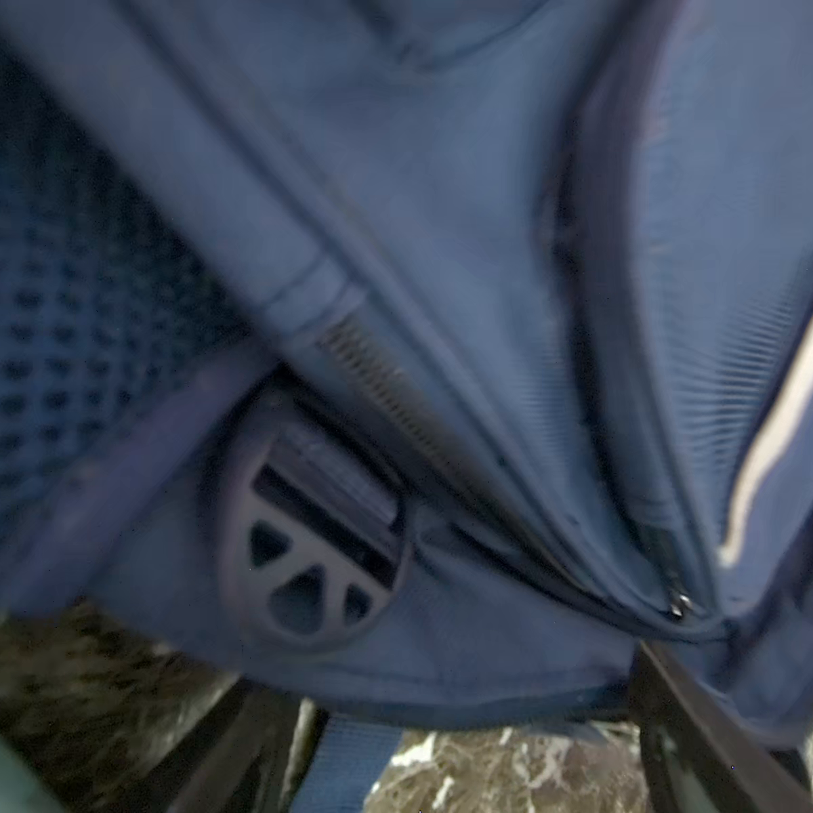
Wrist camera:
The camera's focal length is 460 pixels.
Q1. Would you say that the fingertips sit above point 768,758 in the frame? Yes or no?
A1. yes

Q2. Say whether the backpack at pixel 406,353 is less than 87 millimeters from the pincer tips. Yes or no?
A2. yes

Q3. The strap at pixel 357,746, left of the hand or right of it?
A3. left

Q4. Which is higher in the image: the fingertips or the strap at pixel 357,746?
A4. the fingertips

